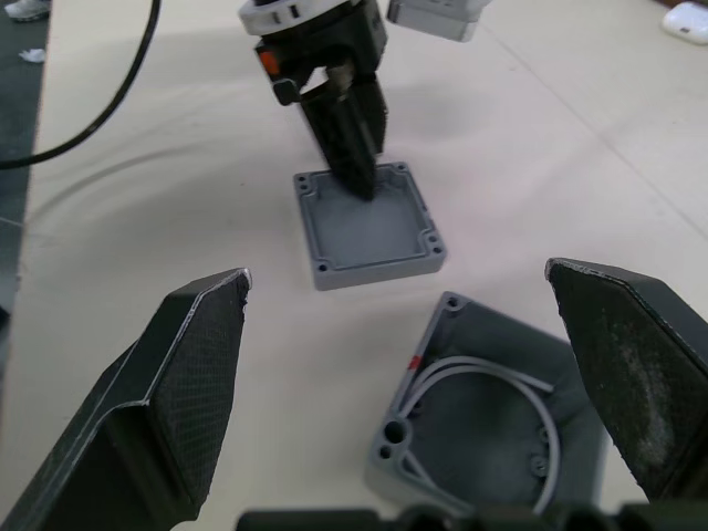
[INFO] estimated 3D distance, the spot at [153, 325] to the box near [481, 410]: 0.154 metres
[INFO] estimated 3D distance, the spot at [362, 334] to the spot at [301, 58]: 0.131 metres
[INFO] estimated 3D distance, the spot at [605, 170] to the spot at [370, 60]: 0.190 metres
[INFO] estimated 3D distance, the spot at [459, 325] to the spot at [665, 404]: 0.118 metres
[INFO] more distant: the box near [481, 410] or the spot at [605, 170]: The spot at [605, 170]
[INFO] farther object (the spot at [370, 60] | the spot at [153, 325]): The spot at [370, 60]
